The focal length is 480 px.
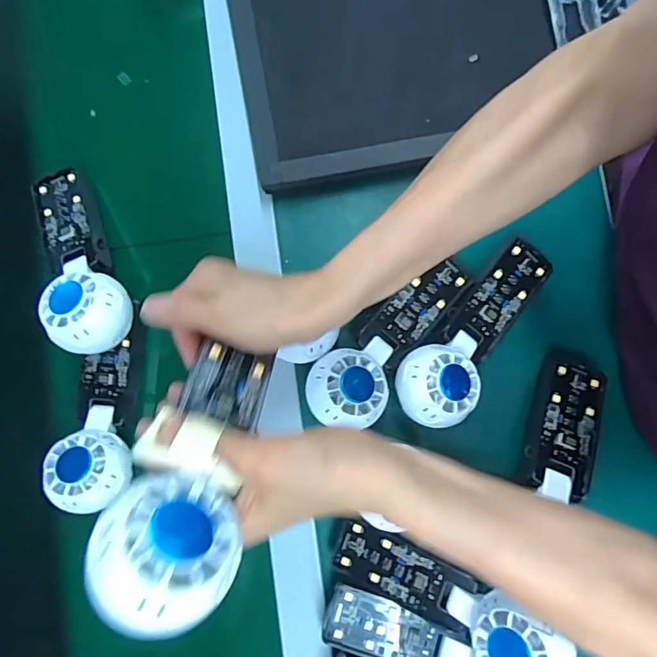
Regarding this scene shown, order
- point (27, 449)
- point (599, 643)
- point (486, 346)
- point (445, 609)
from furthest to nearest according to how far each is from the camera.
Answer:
point (27, 449) → point (486, 346) → point (445, 609) → point (599, 643)

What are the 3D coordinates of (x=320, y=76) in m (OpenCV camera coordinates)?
(-0.007, -0.227, 0.434)

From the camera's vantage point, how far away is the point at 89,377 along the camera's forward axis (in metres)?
0.41

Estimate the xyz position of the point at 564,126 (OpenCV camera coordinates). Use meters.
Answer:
(0.126, -0.109, 0.259)

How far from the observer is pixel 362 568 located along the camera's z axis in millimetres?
372

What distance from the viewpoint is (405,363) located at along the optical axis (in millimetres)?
376

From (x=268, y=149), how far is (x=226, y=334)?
0.698 feet

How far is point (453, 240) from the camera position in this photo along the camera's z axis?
28.7 centimetres

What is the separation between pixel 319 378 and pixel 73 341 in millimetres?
183

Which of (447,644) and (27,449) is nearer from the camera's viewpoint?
(447,644)

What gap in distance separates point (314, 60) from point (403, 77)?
82 millimetres

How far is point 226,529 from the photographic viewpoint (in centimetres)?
21.2

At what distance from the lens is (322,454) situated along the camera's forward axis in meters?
0.24

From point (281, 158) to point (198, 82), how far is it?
0.763 feet

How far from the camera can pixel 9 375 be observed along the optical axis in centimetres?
79.8

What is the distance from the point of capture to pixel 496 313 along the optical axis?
0.39m

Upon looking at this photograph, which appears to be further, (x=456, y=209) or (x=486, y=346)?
(x=486, y=346)

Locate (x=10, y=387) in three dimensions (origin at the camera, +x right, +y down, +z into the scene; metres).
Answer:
(-0.523, 0.097, 0.795)

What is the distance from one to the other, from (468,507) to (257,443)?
0.12 metres

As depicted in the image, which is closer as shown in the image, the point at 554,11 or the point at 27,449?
the point at 554,11

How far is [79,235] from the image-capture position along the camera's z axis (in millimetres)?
400

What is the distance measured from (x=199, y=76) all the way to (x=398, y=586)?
21.99 inches

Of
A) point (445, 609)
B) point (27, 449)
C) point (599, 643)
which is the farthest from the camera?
point (27, 449)
